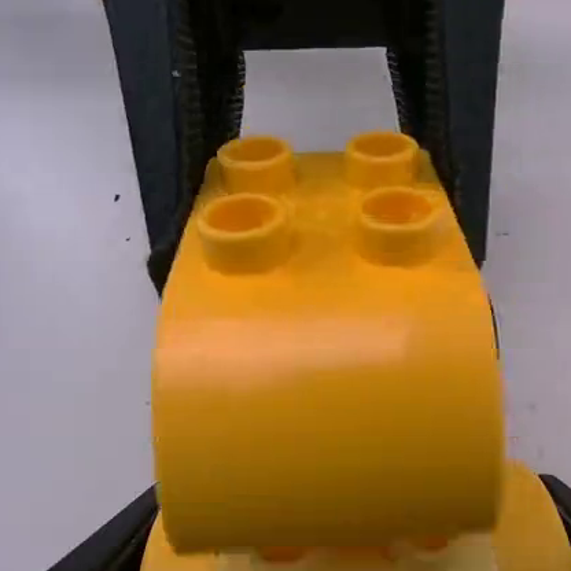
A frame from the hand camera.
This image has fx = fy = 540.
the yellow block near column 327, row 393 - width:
3 centimetres.
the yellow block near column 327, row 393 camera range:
5 centimetres.
